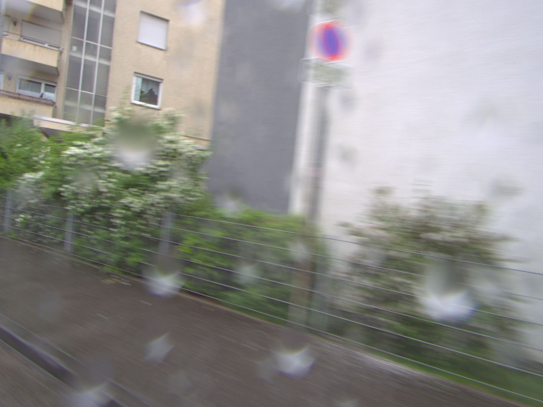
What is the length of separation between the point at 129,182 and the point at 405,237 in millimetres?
4127

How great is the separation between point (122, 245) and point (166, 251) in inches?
34.9

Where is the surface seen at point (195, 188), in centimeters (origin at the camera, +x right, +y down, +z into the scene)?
(-138, -27, 605)

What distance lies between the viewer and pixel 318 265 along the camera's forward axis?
4.20 m

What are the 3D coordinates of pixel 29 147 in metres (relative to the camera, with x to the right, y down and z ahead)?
(-6.27, -1.41, 8.52)

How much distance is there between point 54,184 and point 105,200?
2227 millimetres

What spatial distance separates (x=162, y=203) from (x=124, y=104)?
2427 millimetres

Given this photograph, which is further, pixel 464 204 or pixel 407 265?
pixel 464 204

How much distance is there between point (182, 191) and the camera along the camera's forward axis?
4.91m

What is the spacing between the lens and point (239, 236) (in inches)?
178

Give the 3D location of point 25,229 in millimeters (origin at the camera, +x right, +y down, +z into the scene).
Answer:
(-5406, 550, 7172)

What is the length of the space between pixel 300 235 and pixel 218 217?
1.80 meters

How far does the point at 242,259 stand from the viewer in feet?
15.5

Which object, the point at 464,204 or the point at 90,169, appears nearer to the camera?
the point at 464,204

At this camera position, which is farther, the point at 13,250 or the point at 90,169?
the point at 13,250

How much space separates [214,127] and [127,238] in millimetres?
3001

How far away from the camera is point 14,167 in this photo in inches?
318

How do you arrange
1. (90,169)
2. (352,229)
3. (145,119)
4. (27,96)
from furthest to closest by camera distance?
(27,96) > (145,119) > (90,169) > (352,229)

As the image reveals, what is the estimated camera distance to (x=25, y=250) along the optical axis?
689 cm

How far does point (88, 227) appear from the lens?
6.09 m

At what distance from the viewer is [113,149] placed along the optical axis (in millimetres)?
5663

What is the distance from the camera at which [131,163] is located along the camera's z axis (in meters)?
5.93

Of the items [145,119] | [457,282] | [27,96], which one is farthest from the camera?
[27,96]
